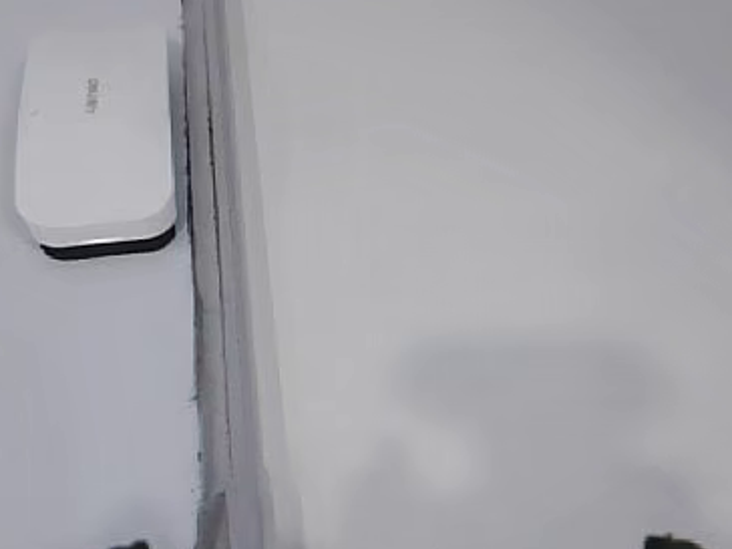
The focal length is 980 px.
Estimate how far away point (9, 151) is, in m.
0.445
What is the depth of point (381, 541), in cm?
34.6
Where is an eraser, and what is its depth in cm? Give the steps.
Pixel: (97, 139)
Edge pixels: (17, 141), (177, 141)
Size in the image = 177 - 17 = 160 px
True size ~ 6.4 cm
Distance = focal length * true size / size in the image = 980 * 6.4 / 160 = 39.2 cm
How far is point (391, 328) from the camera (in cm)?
40.2
